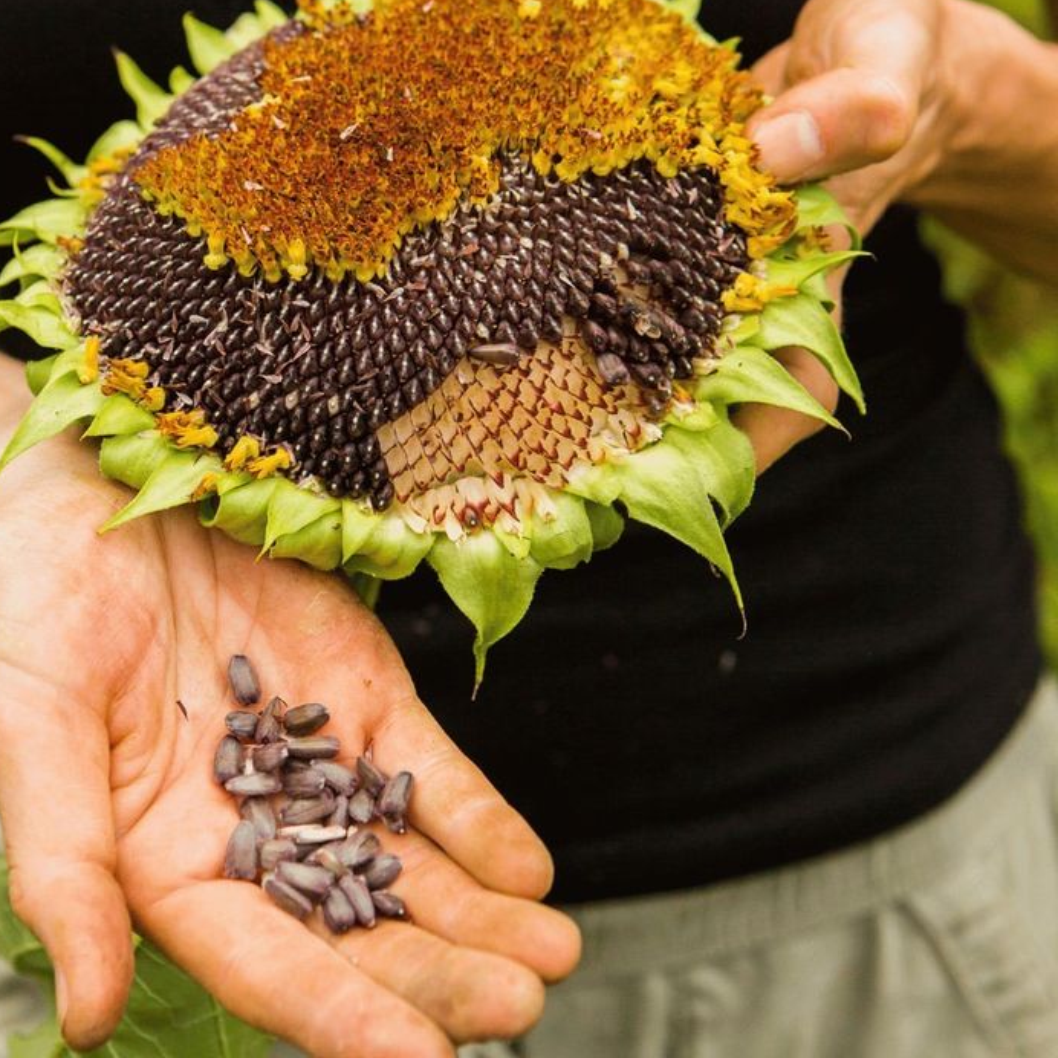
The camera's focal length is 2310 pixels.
Input: Depth reading at the sunflower head (mm)?
Output: 401mm
Input: Determine whether the pile of sunflower seeds is narrower than 90mm.
Output: yes
Input: Give me the depth of the pile of sunflower seeds. I need it in mm.
Output: 404mm
